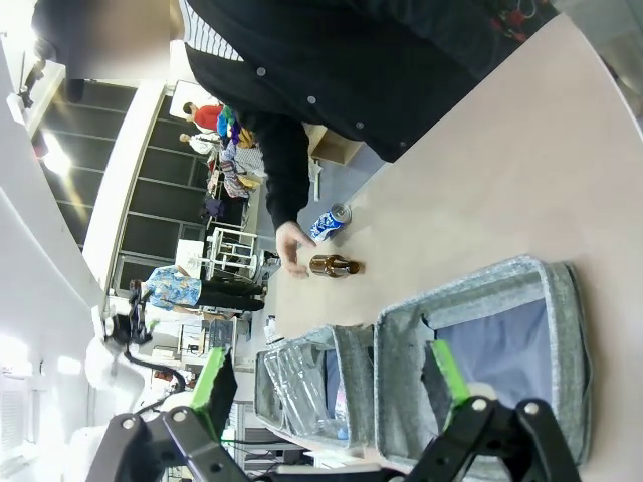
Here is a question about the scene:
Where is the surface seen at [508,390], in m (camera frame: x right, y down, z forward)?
(0.220, 0.168, 0.364)

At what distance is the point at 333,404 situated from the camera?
0.756 meters

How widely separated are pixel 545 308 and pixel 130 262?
642.8 cm

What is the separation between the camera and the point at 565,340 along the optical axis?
0.258 m

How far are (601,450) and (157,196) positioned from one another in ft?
21.958

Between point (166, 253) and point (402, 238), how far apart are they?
6.097 meters

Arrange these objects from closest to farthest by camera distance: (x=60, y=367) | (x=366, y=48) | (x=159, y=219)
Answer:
(x=366, y=48), (x=60, y=367), (x=159, y=219)

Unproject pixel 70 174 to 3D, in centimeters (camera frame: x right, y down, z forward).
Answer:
(-406.1, -118.0, 479.9)

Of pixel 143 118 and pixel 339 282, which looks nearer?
pixel 339 282

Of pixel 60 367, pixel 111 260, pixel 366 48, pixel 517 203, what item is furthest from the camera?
pixel 111 260

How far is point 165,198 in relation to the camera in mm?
6065

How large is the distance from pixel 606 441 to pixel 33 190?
3.476 m

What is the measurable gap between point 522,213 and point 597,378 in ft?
0.711

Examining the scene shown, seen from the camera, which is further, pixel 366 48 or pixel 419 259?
pixel 419 259

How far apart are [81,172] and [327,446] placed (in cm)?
604.3

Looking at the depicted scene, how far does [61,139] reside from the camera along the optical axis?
464.3 cm

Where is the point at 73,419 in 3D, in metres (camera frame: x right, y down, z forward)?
(-3.107, 2.155, 3.420)

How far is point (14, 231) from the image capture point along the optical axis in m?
2.080

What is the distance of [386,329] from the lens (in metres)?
0.512

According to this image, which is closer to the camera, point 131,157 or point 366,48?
point 366,48

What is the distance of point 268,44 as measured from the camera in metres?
0.493

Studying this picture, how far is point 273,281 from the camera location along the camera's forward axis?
14.878 feet

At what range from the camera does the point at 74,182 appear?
483.2 cm
